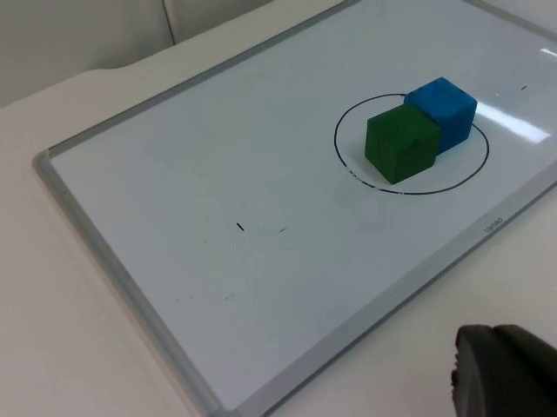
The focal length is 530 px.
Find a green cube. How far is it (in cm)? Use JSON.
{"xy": [403, 138], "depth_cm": 49.2}
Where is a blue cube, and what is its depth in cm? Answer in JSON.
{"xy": [439, 99], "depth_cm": 52.1}
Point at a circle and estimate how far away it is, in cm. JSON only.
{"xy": [459, 164], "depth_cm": 53.5}
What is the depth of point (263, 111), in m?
0.616
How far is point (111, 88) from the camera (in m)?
0.677
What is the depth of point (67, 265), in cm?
49.4
